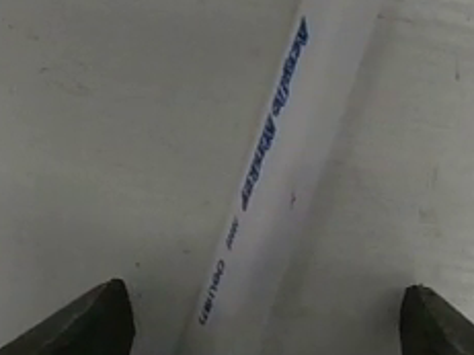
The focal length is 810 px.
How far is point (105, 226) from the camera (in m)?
0.15
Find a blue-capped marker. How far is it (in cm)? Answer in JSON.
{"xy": [298, 103], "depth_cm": 13.3}
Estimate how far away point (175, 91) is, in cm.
14.0
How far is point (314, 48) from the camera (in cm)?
13.1
